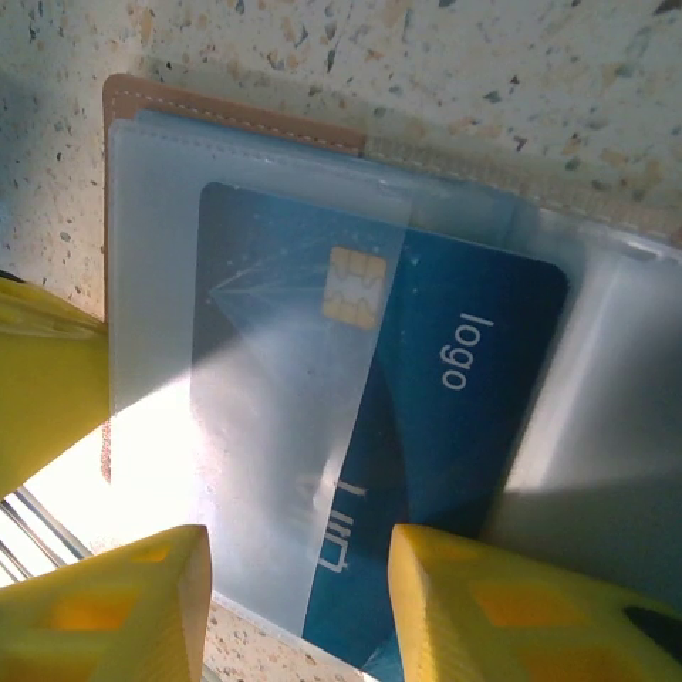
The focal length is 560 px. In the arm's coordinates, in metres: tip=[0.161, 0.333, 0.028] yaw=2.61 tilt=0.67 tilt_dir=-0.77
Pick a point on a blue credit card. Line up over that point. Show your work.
Blue credit card: at (404, 412)
Spot straight below the gripper: (325, 531)
Error right in the image ≈ 0.013 m
Error up in the image ≈ 0.026 m
Image right, in the arm's axes = (cos(yaw), sin(yaw)) = (cos(2.61), sin(2.61)) = (-0.862, 0.507)
Image up, in the arm's axes = (-sin(yaw), cos(yaw)) = (-0.507, -0.862)
Move = error right * image right + error up * image up = 0.013 * (-0.862, 0.507) + 0.026 * (-0.507, -0.862) = (-0.024, -0.016) m
Goal = tip + move = (0.161, 0.333) + (-0.024, -0.016) = (0.137, 0.317) m
Distance to move = sqrt((-0.024)^2 + (-0.016)^2) = 0.029 m
Already lined up (within 0.02 m)? 0.029 >= 0.02, so no
